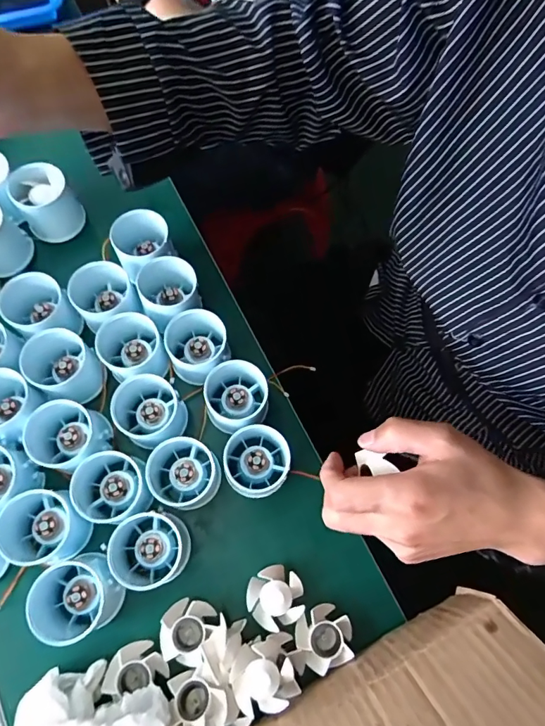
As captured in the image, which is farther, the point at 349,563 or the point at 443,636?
the point at 349,563

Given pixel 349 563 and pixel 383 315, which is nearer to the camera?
pixel 349 563

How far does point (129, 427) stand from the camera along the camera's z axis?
38.9cm

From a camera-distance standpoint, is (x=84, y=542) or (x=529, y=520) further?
(x=84, y=542)

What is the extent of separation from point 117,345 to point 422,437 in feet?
0.895

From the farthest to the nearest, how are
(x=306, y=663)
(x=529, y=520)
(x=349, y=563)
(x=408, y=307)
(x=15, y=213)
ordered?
(x=408, y=307) → (x=15, y=213) → (x=349, y=563) → (x=306, y=663) → (x=529, y=520)

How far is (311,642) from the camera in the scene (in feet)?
1.103

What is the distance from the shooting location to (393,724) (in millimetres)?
267

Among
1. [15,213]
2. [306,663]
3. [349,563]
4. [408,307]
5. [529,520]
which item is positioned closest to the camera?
[529,520]

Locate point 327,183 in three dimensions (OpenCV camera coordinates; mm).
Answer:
(99, -322, 799)

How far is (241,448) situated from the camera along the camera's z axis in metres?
0.390

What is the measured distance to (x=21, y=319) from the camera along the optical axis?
41.3cm

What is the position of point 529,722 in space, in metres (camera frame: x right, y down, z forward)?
(0.143, 0.201, 0.250)

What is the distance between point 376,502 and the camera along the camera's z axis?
0.937ft

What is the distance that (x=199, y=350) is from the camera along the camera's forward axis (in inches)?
15.40

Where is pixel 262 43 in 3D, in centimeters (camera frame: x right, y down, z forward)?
(-0.8, -24.2, 33.8)

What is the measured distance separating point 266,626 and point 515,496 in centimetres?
20.5

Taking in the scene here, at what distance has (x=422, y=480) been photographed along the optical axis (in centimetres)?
28.7

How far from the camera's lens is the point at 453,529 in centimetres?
29.0

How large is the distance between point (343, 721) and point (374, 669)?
4.0cm

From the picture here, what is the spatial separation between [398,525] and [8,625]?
0.300m

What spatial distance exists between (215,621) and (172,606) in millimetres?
35

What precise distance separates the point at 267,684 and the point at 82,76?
0.416 m
